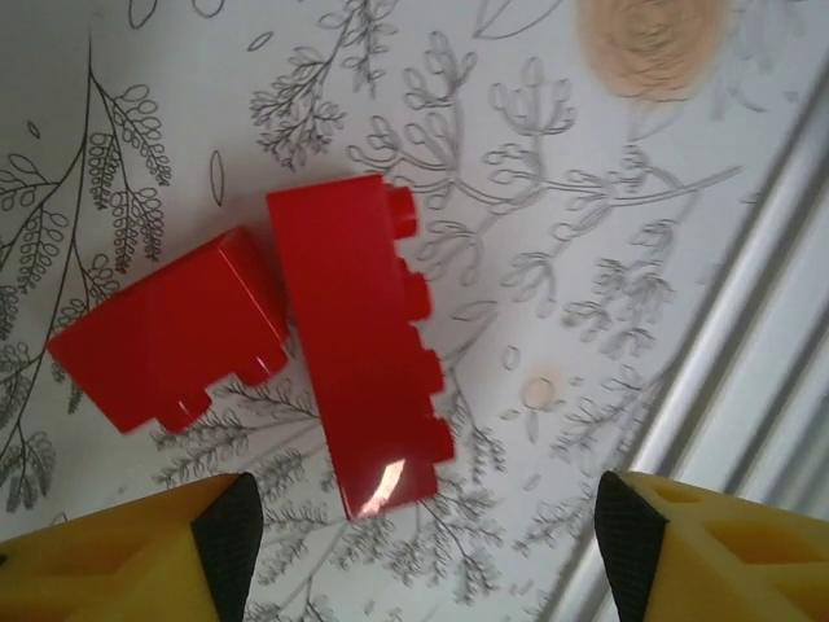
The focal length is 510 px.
Would the centre of the photo get closer to the metal frame rail at x=751, y=324 if the metal frame rail at x=751, y=324 were nudged slightly leftward?
Yes.

Sweeping sideways from the photo's centre, which direction gets you to the edge without ever passing the metal frame rail at x=751, y=324, right or left?
Left.

